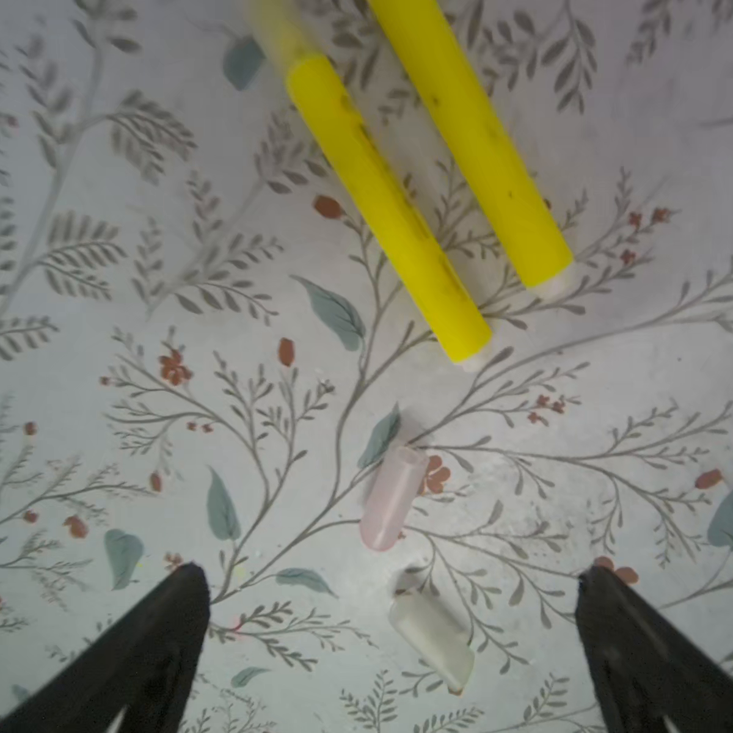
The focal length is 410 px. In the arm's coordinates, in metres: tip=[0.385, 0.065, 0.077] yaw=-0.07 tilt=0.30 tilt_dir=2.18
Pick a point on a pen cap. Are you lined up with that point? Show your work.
Pen cap: at (405, 462)
Where the gripper would land: (419, 474)
Error right in the picture: about -0.005 m
Error up in the picture: about 0.005 m
Picture right, in the arm's axes = (cos(yaw), sin(yaw)) = (cos(-0.07), sin(-0.07)) = (0.998, -0.070)
Picture up, in the arm's axes = (-sin(yaw), cos(yaw)) = (0.070, 0.998)
Move = error right * picture right + error up * picture up = -0.005 * (0.998, -0.070) + 0.005 * (0.070, 0.998) = (-0.005, 0.005) m
New position = tip + move = (0.385, 0.065) + (-0.005, 0.005) = (0.380, 0.070) m
Distance to move = sqrt((-0.005)^2 + 0.005^2) = 0.007 m
Lined up (within 0.02 m)? 0.007 < 0.02, so yes
